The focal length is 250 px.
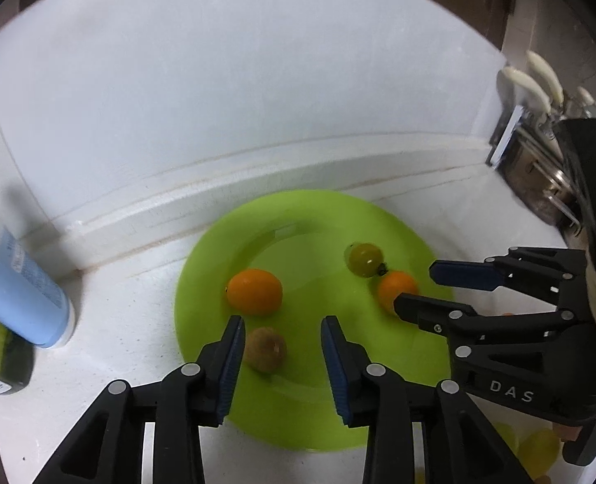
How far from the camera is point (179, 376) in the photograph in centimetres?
6.8

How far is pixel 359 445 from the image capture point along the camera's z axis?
0.112m

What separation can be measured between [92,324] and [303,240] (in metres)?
0.206

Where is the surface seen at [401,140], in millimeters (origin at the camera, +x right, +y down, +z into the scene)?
(135, -133, 290)

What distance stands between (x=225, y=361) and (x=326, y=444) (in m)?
0.092

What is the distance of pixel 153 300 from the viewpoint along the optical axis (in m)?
0.180

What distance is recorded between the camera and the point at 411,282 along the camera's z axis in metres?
0.174

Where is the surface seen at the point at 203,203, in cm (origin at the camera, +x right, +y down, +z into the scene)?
(-8.5, -3.5, 21.6)

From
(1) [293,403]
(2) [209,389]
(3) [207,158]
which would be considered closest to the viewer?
(2) [209,389]

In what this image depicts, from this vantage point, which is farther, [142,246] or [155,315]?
[142,246]

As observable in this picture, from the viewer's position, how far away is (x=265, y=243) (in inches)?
8.53

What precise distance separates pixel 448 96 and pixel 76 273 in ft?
1.645

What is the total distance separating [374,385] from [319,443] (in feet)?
0.276

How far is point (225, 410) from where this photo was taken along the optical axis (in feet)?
0.223

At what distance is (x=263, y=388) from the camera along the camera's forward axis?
5.43 inches

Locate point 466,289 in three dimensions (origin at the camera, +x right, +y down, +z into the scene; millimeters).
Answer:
(174, 46, 215)

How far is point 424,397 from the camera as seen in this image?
64 millimetres

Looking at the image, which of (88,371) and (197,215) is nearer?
(88,371)

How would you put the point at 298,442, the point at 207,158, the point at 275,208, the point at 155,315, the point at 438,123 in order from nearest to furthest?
1. the point at 298,442
2. the point at 155,315
3. the point at 207,158
4. the point at 275,208
5. the point at 438,123

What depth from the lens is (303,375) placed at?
0.152m

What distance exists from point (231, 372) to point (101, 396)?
5.0 centimetres

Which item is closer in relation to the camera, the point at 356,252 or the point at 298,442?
the point at 298,442

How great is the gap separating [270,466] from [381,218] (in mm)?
228
